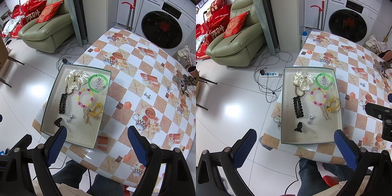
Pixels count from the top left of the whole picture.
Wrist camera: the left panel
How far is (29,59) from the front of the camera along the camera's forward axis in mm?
1159

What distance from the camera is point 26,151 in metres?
0.06

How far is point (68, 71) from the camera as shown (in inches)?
15.31

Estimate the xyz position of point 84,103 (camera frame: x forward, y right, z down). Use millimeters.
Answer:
(346, -49, 19)

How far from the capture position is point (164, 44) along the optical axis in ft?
2.43

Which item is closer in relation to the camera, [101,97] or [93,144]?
[93,144]

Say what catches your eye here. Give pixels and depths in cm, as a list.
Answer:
- checkered tabletop (131,72): 38.6 cm

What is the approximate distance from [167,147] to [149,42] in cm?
59.4

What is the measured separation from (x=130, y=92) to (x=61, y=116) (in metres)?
0.29

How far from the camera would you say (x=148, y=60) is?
0.40 meters

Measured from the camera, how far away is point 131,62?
401mm

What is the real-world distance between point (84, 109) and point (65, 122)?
91mm

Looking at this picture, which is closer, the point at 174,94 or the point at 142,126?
the point at 142,126

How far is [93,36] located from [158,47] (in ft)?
2.79

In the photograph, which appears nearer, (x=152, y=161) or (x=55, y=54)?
(x=152, y=161)

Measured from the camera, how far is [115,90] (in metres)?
0.36

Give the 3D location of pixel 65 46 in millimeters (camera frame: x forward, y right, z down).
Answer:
(1164, -472, -768)

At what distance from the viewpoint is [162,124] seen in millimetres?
318
